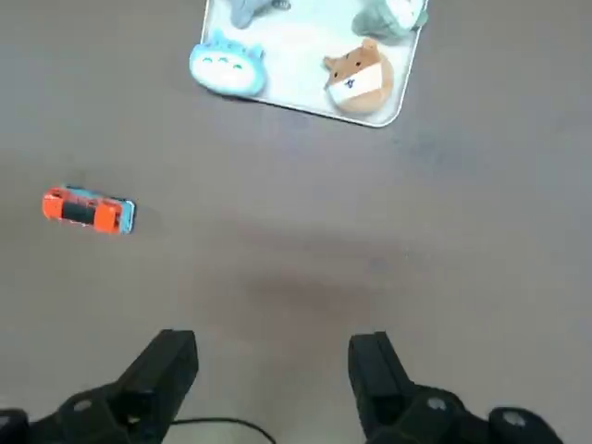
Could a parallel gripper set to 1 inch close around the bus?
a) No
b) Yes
a)

